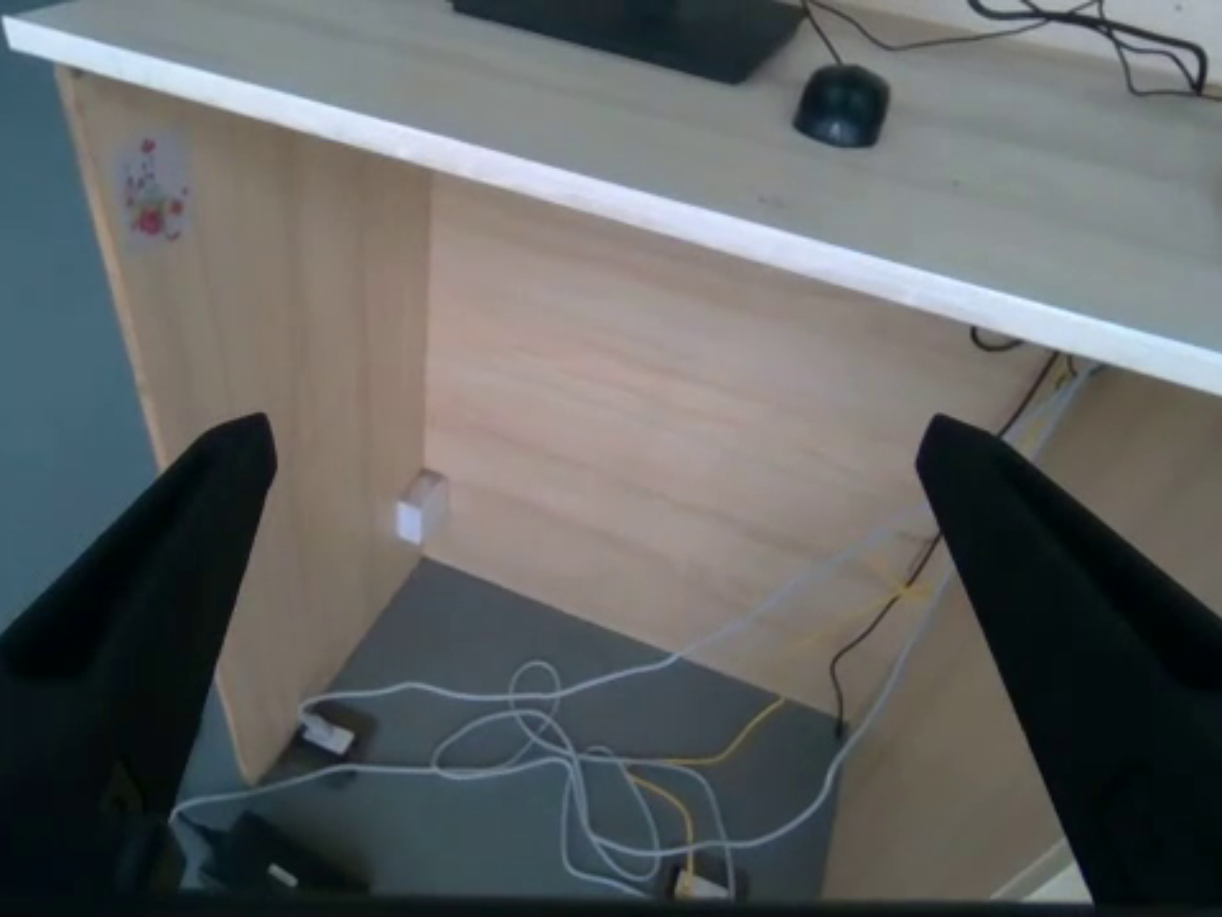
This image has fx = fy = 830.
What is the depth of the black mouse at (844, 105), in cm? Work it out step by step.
Real span ≈ 5.0 cm
Edge pixels: (803, 91), (885, 119)
Span in the image = √((885 − 803)² + (119 − 91)²) = 87 px
Distance = focal length × real span ÷ span in the image = 830 × 5.0 ÷ 87 = 47.7 cm
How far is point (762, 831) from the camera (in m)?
1.184
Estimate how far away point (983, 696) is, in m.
0.884
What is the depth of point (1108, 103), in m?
0.601
